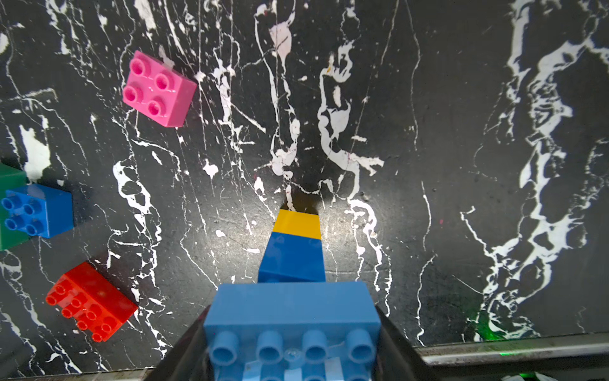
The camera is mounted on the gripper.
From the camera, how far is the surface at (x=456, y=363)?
Somewhere near 0.198 m.
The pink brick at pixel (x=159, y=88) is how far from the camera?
I'd estimate 0.133 m.
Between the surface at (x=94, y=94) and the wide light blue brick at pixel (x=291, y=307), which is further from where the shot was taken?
The surface at (x=94, y=94) is more distant.
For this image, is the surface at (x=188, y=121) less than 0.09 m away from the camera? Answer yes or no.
no
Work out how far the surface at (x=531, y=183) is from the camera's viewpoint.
Approximately 0.155 m.
